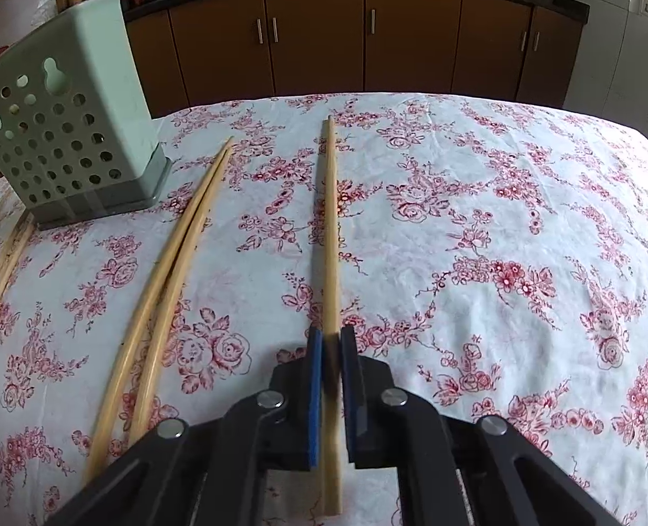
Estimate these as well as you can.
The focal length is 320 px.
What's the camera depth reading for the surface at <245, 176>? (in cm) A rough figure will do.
21cm.
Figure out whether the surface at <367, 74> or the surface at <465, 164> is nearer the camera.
The surface at <465, 164>.
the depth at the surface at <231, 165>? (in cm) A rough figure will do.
22cm.
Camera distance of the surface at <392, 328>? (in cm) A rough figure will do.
13cm.
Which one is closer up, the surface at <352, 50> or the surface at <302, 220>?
The surface at <302, 220>.
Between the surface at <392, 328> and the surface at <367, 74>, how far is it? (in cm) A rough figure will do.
133cm.
